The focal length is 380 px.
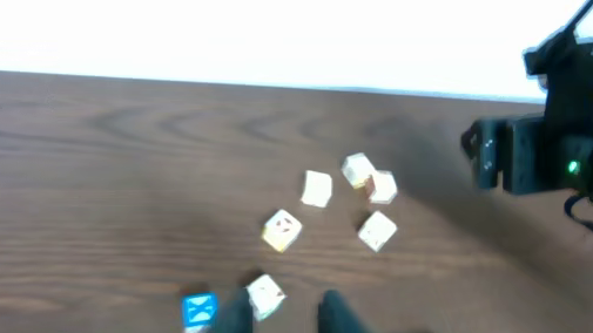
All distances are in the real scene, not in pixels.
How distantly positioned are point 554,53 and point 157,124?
456 millimetres

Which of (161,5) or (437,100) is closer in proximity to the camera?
(161,5)

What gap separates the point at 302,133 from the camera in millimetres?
584

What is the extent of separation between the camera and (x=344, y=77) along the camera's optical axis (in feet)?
2.164

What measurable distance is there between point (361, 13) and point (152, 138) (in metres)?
0.350

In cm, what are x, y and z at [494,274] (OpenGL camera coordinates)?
(25.8, -14.2, -49.8)

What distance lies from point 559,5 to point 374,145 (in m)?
0.391

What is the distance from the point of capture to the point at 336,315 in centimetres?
7.9

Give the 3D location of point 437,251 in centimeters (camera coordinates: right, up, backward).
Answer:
(18.4, -11.2, -50.1)

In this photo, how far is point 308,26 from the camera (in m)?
0.562

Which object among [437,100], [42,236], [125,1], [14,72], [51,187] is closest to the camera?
[42,236]

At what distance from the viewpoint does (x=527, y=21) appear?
2.119ft

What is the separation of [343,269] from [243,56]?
1.128 feet

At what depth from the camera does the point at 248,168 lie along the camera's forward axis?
515 millimetres

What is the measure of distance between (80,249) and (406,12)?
0.543 metres

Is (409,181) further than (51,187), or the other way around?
(409,181)

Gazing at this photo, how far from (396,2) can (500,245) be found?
0.377 meters

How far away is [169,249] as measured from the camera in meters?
0.416

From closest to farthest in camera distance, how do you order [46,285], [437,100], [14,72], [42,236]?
[46,285], [42,236], [14,72], [437,100]

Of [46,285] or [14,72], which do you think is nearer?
[46,285]

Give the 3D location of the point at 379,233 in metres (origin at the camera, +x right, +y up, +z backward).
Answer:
(0.100, -0.082, -0.463)

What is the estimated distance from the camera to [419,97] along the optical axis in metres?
0.715

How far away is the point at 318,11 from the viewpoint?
0.547 metres
